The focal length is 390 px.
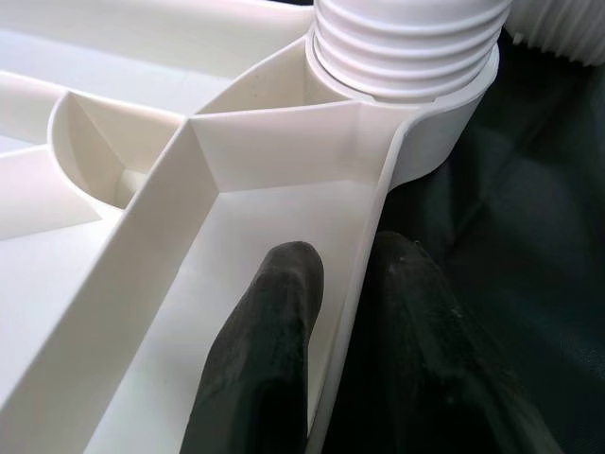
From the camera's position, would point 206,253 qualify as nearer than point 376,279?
No

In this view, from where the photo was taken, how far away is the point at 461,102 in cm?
11.2

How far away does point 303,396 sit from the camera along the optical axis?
0.060m

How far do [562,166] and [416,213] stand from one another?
2.45 inches

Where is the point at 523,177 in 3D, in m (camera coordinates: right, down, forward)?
(0.080, -0.019, 0.141)

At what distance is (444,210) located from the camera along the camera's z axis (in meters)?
0.133

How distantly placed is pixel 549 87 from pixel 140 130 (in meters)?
0.168

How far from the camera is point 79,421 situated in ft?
0.329

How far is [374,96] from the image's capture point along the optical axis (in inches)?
4.66

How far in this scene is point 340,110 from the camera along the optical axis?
0.393 ft

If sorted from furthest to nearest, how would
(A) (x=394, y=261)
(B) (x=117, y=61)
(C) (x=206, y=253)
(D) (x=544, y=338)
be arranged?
(B) (x=117, y=61), (C) (x=206, y=253), (D) (x=544, y=338), (A) (x=394, y=261)

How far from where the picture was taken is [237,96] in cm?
14.1

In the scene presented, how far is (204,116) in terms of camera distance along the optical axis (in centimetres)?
12.4

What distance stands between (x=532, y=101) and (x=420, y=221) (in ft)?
0.267

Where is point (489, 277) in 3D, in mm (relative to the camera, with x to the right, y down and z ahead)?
(57, 15, 120)

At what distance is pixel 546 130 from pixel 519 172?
2.7 cm

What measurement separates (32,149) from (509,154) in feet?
0.551

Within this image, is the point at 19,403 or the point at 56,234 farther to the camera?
the point at 56,234

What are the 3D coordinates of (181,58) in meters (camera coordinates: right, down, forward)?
(-0.061, -0.085, 0.190)

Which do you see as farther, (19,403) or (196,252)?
(196,252)

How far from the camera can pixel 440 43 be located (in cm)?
9.6

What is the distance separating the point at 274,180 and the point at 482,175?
77mm

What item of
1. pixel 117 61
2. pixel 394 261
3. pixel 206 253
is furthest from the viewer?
pixel 117 61
